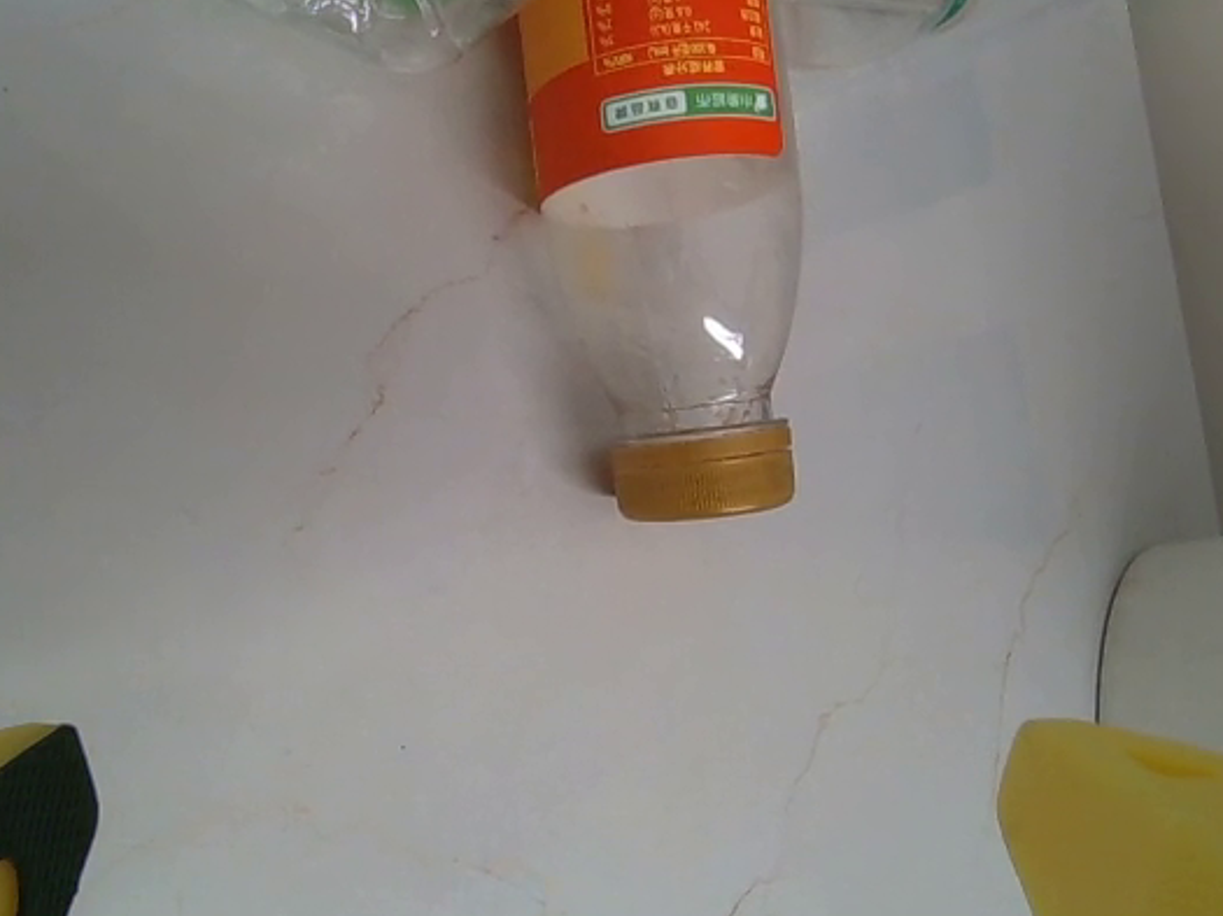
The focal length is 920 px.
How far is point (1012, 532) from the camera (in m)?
0.354
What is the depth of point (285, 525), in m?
0.166
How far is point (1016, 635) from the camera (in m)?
0.343
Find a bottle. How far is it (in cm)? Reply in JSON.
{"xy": [662, 148], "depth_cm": 18.0}
